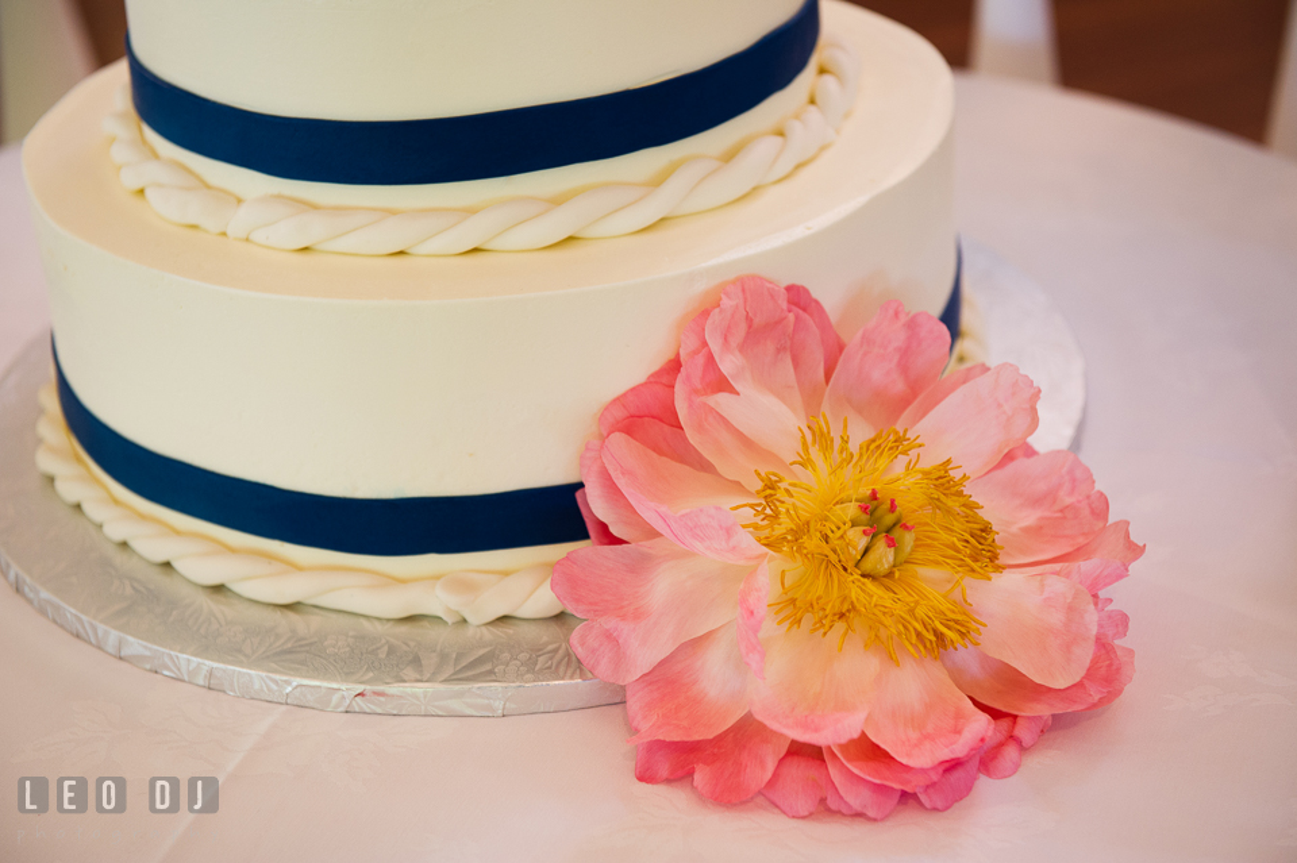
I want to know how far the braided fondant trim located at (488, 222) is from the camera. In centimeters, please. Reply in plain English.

The camera sees the braided fondant trim located at (488, 222) at a depth of 57.7 centimeters.

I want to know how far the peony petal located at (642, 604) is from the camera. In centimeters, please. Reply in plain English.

The camera sees the peony petal located at (642, 604) at a depth of 54.9 centimeters.

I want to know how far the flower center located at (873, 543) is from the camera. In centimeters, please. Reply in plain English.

The camera sees the flower center located at (873, 543) at a depth of 54.1 centimeters.

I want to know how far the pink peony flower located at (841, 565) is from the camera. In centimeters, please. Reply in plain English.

The camera sees the pink peony flower located at (841, 565) at a depth of 53.9 centimeters.

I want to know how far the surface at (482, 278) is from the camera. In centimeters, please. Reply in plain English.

The camera sees the surface at (482, 278) at a depth of 57.3 centimeters.

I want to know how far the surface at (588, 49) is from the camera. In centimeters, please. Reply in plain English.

The camera sees the surface at (588, 49) at a depth of 57.6 centimeters.

